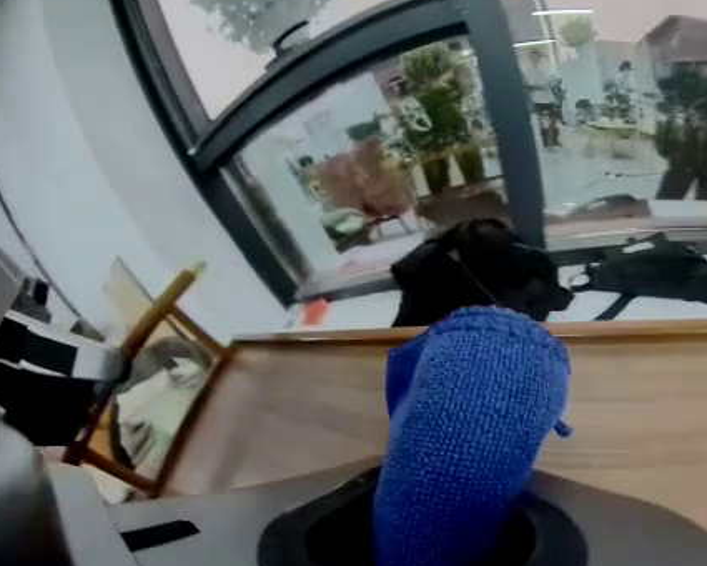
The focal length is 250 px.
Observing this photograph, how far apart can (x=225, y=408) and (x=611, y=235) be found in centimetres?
90.8

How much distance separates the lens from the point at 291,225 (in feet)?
3.77

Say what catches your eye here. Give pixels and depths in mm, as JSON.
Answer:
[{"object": "cloth", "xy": [464, 407], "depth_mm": 48}]

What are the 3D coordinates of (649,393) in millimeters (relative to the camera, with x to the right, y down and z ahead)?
(170, 59, 72)

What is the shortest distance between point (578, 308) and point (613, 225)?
35.7 centimetres

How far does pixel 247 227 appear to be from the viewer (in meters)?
0.96

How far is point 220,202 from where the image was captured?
2.908 ft

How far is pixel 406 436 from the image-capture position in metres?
0.06

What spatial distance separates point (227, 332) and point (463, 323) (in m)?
0.93

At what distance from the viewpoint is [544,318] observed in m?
0.43

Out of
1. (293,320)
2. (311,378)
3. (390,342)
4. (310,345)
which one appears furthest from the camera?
(293,320)

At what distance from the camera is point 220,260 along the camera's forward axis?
34.38 inches

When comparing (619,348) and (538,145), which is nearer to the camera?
(619,348)

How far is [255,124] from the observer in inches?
26.78

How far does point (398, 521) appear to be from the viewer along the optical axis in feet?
0.16

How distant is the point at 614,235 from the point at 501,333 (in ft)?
2.52

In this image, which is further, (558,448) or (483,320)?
(558,448)

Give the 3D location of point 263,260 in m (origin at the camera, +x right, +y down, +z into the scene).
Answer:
(-0.344, -0.090, 0.999)
